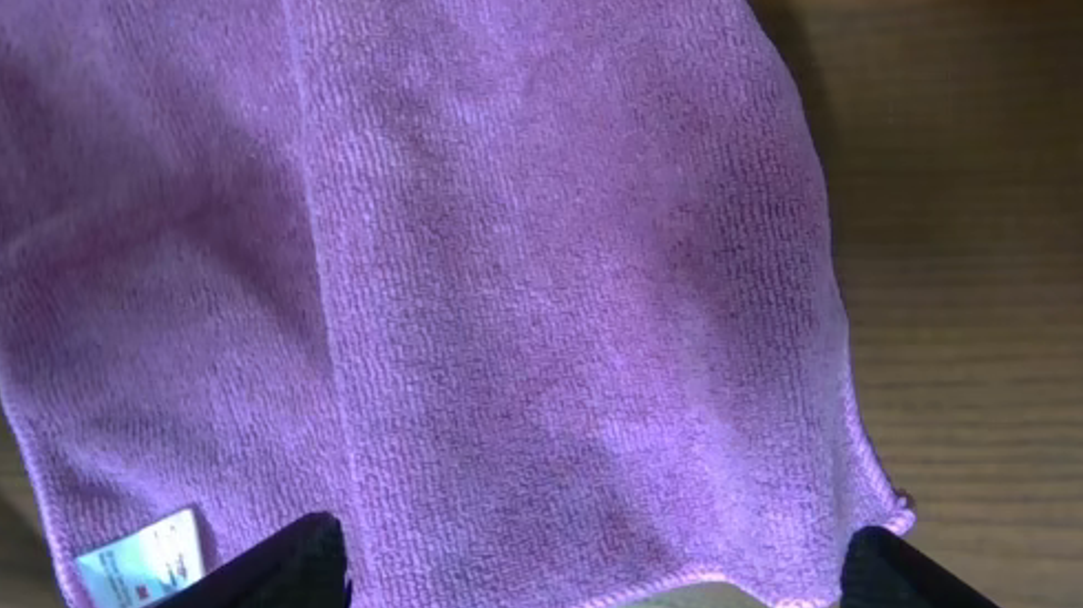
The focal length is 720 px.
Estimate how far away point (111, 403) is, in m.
0.213
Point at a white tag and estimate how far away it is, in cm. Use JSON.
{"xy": [140, 569], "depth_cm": 20.3}
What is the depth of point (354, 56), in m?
0.179
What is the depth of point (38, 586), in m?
0.216
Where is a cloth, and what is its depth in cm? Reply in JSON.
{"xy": [390, 166], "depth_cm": 17.8}
